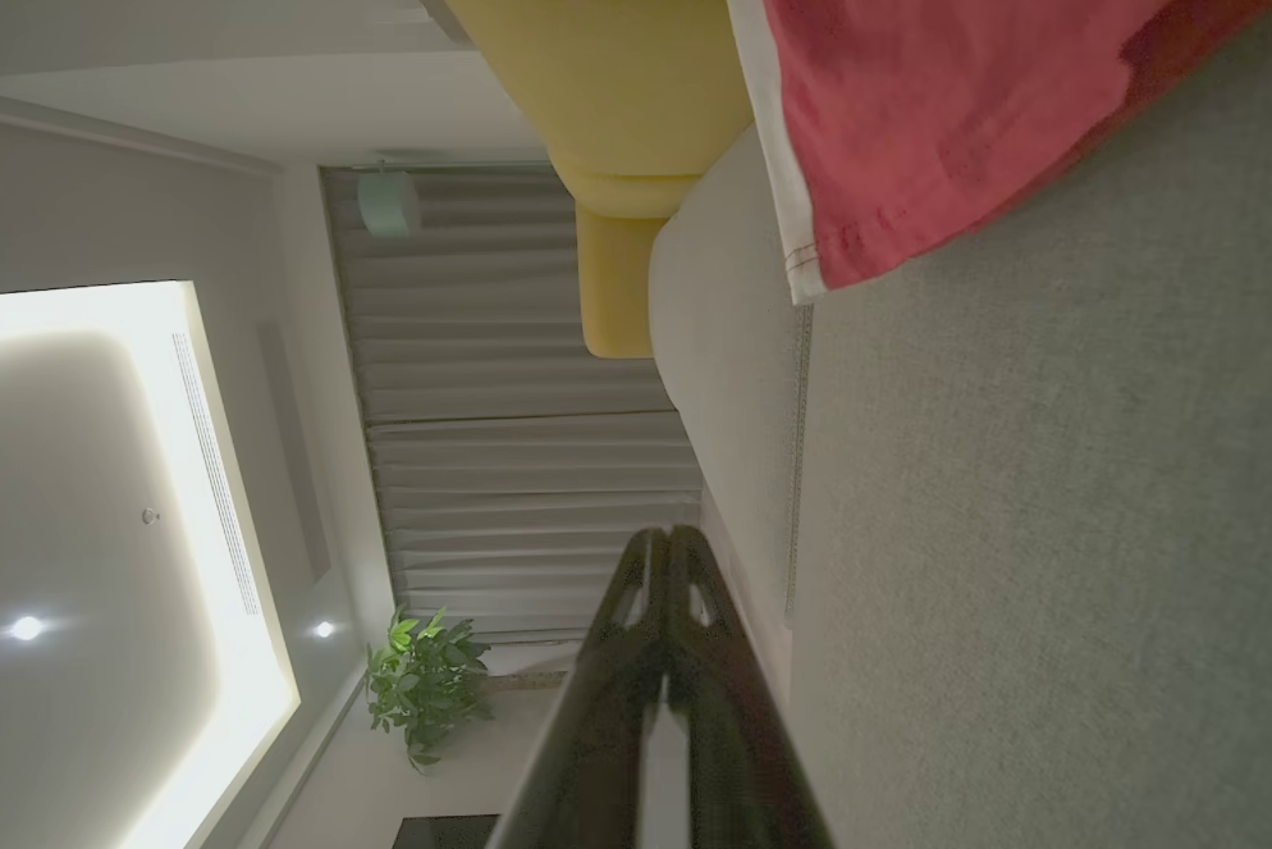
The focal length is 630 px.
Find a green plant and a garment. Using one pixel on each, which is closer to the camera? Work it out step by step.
Green plant: pixel (424, 683), depth ≈ 335.5 cm
Garment: pixel (942, 112), depth ≈ 14.7 cm
Comparison: 14.7 < 335.5
Answer: garment
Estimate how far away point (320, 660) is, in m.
3.722
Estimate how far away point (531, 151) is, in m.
2.972
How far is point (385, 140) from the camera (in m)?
2.631
